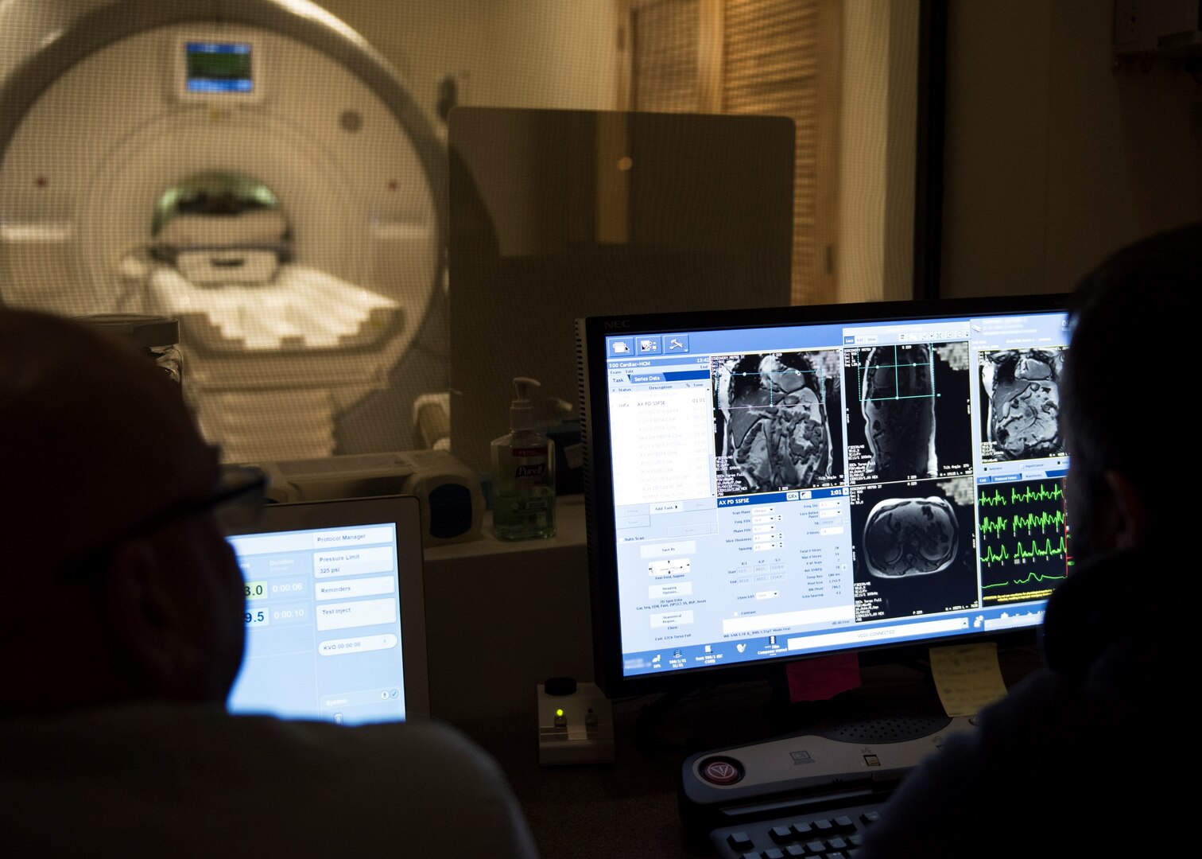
Which sits in front relative to the camera, the eyeglasses or the pink sticky note at column 822, row 678?
=> The eyeglasses
Estimate the physical length of the pink sticky note at column 822, row 678 from the picture. In m, please.
=> Roughly 0.07 m
Longest visible extent of the hand sanitizer bottle at column 523, row 474 in m?
=> Roughly 0.17 m
Edge to edge, how wide is the yellow sticky note at column 967, row 676 in m?
=> Roughly 0.08 m
